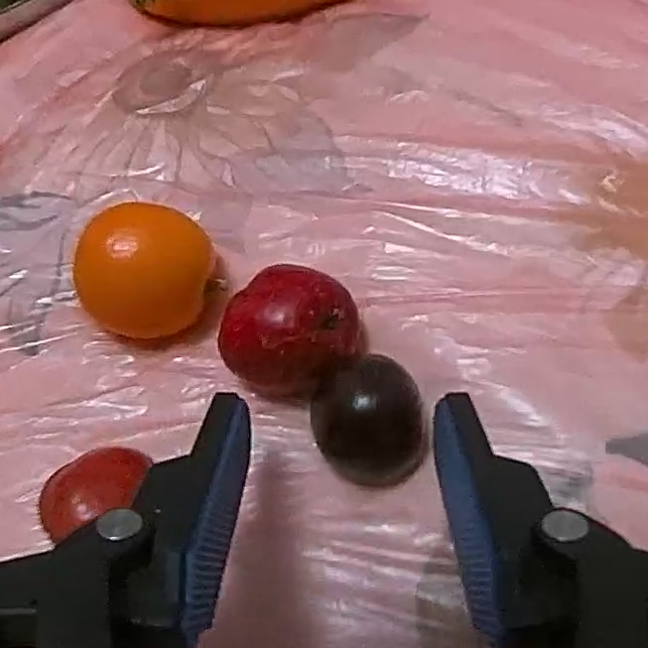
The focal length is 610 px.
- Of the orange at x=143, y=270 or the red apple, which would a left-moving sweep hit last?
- the orange
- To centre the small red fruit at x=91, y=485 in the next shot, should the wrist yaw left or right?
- left
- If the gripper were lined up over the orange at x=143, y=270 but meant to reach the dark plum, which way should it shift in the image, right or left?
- right
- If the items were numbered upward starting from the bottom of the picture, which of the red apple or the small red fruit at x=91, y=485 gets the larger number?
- the red apple
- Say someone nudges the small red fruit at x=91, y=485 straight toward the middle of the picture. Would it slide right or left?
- right
